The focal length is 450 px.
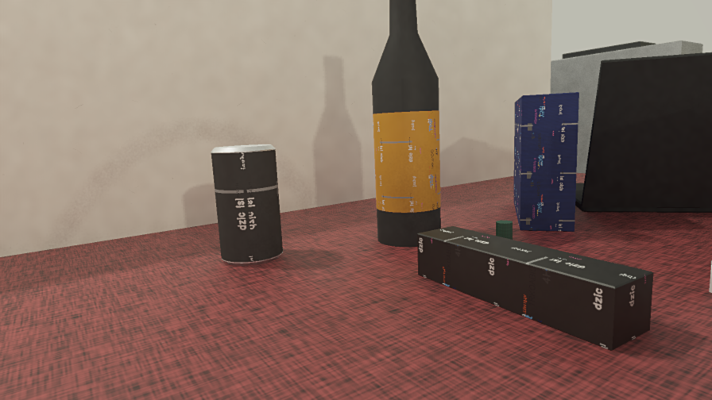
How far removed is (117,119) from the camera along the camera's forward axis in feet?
1.97

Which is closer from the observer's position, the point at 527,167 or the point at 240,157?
the point at 240,157

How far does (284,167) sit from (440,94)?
0.38 metres

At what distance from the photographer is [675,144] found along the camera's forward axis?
1.869 ft

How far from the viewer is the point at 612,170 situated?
0.61m

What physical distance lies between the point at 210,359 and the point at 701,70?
59.9 centimetres

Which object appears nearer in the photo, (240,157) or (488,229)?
(240,157)

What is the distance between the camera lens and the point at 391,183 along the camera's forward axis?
0.50 m

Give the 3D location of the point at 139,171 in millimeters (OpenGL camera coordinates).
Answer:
(-300, 39, -623)

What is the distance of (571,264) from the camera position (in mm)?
300

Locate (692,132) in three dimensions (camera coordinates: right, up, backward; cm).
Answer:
(41.8, 8.3, -55.8)

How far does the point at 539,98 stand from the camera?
0.53 metres

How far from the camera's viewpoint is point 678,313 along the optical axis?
1.015 feet

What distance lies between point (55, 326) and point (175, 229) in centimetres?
32.7

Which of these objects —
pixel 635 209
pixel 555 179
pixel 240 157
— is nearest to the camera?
pixel 240 157

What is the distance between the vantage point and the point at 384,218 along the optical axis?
516 millimetres

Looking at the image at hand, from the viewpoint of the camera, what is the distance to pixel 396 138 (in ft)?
1.60

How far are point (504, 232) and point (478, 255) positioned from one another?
168 millimetres

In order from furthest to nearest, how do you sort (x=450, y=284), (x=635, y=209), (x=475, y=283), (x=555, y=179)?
(x=635, y=209)
(x=555, y=179)
(x=450, y=284)
(x=475, y=283)

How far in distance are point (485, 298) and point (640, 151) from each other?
388 mm

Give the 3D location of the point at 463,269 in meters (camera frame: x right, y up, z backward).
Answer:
(0.086, -0.056, -0.360)

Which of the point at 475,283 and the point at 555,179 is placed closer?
the point at 475,283

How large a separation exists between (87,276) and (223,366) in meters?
0.27
